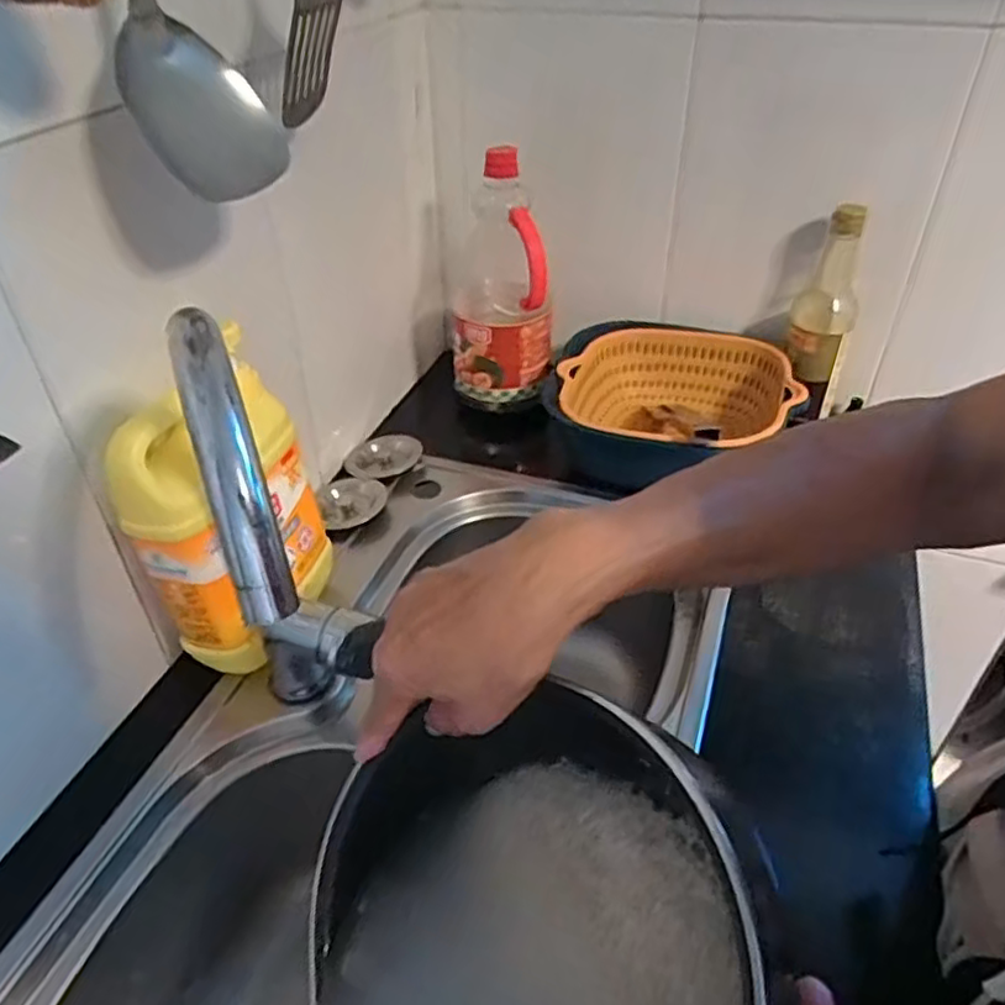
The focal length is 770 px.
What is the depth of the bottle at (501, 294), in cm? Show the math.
Edges: (500, 144), (500, 412)
True size ≈ 30.2 cm
Size in the image = 412 − 144 = 268 px
Distance from the camera = focal length × true size ÷ size in the image = 770 × 30.2 ÷ 268 = 86.8 cm
